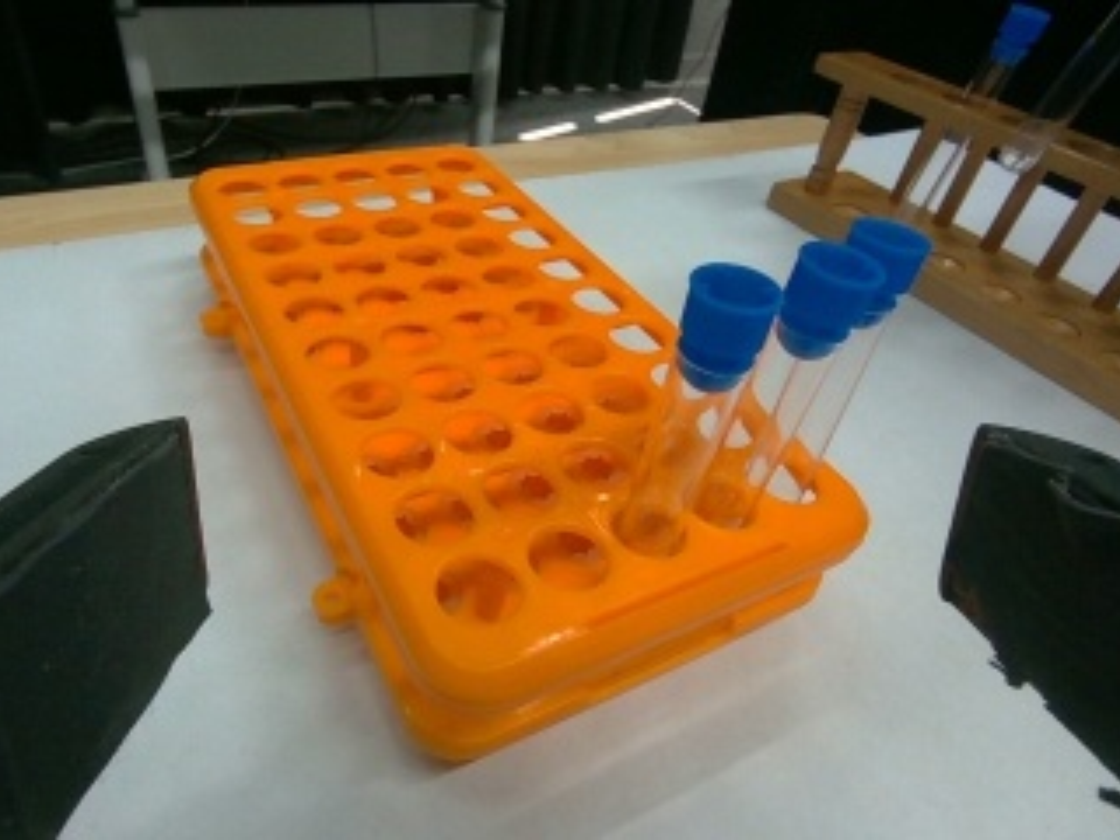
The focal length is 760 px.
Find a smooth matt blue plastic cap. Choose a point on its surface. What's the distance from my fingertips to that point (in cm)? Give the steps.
Where the fingertips would meet: pixel (565, 471), depth ~ 11.4 cm
Smooth matt blue plastic cap: pixel (733, 299), depth ~ 13.7 cm
Ahead = object depth - fingertip depth = 13.7 - 11.4 = 2.3 cm
Right of the fingertips ~ 3.2 cm
Down from the fingertips ~ -2.9 cm
Distance = sqrt(ahead**2 + right**2 + down**2) = sqrt(2.3**2 + 3.2**2 + (-2.9)**2) = 4.9 cm
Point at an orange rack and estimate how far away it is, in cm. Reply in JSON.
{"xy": [456, 351], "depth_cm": 22.5}
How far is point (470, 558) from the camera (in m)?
0.169
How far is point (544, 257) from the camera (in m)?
0.275
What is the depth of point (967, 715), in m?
0.206
